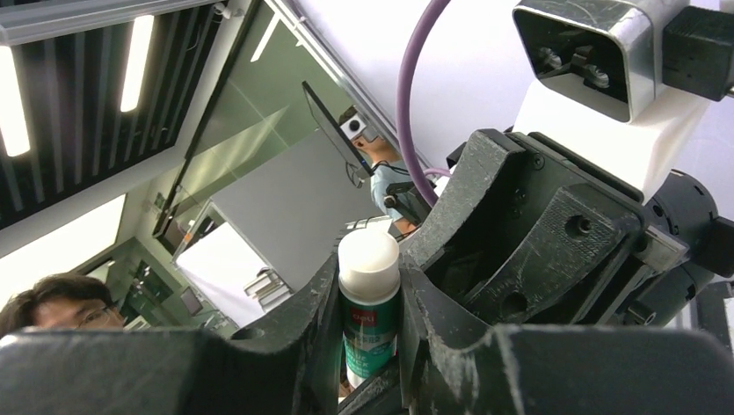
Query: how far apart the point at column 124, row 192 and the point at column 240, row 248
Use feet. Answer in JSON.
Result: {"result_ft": 6.8}
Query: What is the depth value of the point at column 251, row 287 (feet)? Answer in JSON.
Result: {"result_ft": 7.9}
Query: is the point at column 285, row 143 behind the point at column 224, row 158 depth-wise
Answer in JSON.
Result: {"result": false}
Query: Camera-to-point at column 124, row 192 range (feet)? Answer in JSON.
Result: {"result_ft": 12.4}
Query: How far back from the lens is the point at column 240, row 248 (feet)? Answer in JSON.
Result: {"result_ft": 8.1}
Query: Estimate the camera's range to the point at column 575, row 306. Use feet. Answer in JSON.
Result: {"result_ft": 0.4}
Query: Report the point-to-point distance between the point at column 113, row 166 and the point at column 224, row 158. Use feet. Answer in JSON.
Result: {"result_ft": 3.3}
